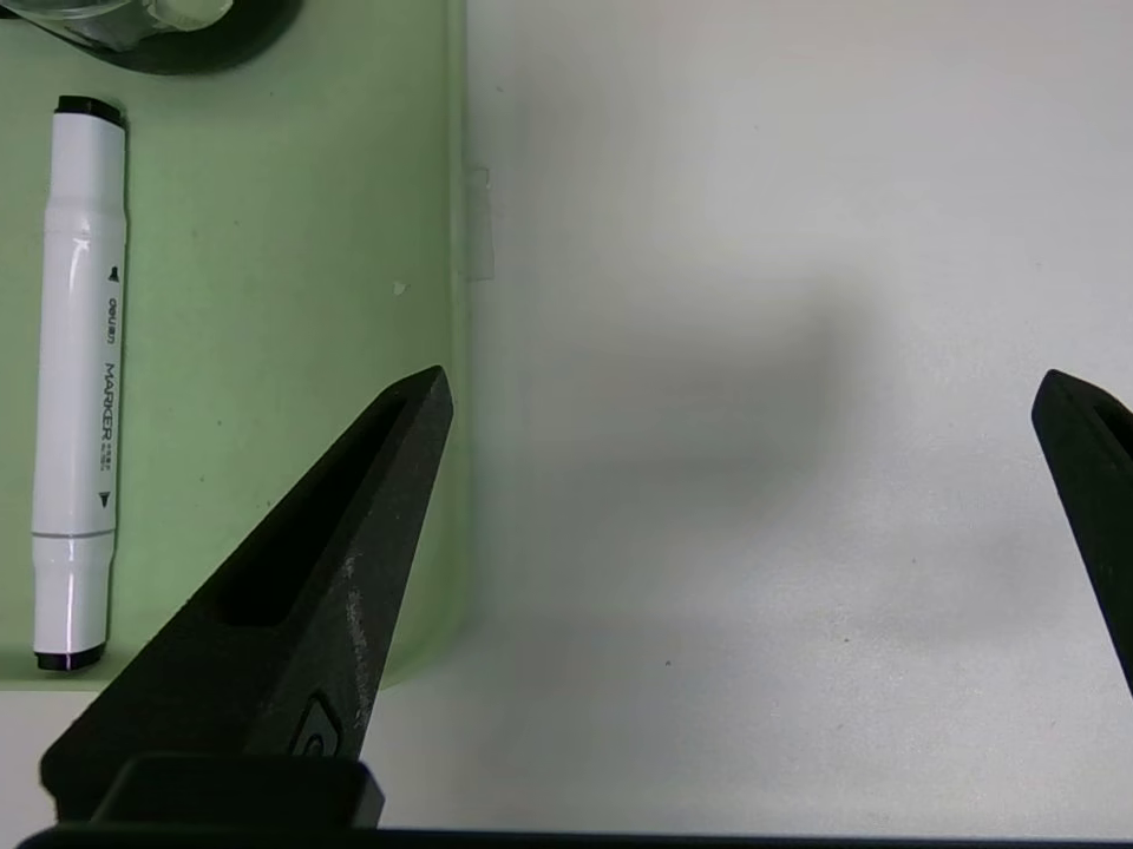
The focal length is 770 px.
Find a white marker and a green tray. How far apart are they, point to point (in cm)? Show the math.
White marker: at (82, 377), depth ≈ 20.0 cm
Green tray: at (266, 236), depth ≈ 21.0 cm
Difference in the image plane ≈ 5.9 cm
Depth difference = 21.0 − 20.0 = 1.0 cm
Straight-line distance = √(difference in the image plane² + depth difference²) = √(5.9² + 1.0²) = 6.0 cm
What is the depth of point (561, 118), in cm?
21.1
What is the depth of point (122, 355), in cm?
21.1
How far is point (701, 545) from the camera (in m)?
0.208
